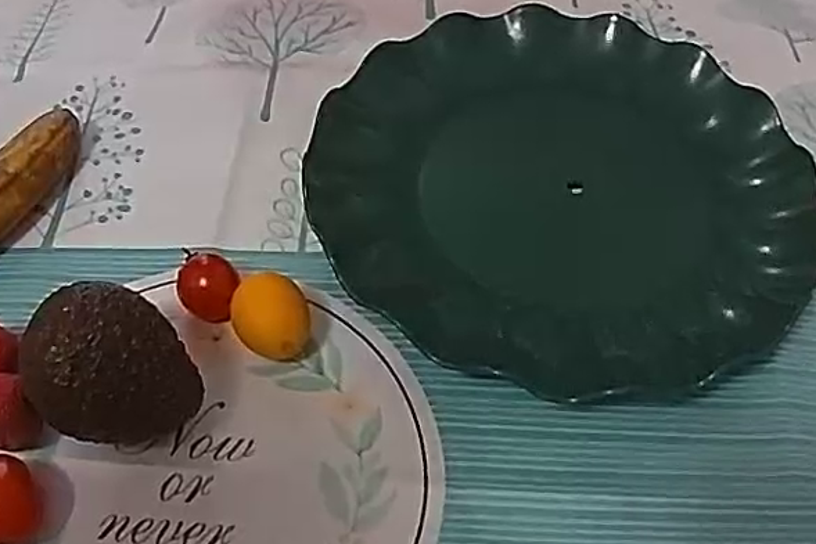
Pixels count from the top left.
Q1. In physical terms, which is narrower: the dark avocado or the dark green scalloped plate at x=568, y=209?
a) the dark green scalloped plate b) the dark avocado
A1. b)

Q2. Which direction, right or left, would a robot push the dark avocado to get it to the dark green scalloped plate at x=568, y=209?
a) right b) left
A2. a)

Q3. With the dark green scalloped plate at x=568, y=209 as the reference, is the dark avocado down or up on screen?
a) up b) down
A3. b)

